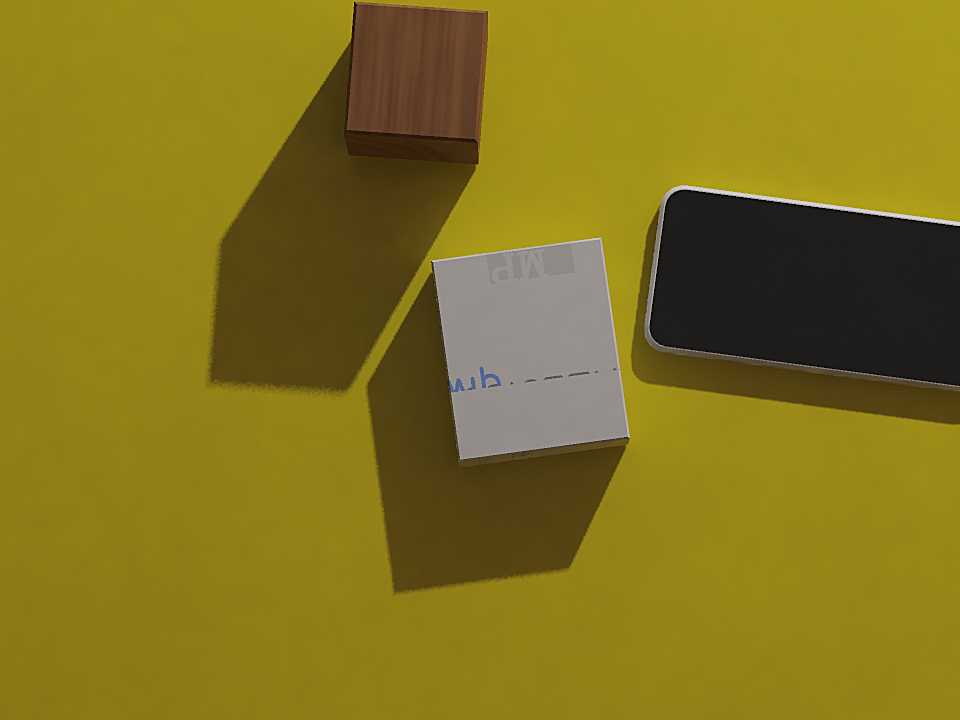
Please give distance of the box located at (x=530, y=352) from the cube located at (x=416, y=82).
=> 12 cm
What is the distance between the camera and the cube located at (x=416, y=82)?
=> 155 cm
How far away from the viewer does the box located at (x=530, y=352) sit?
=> 156 cm
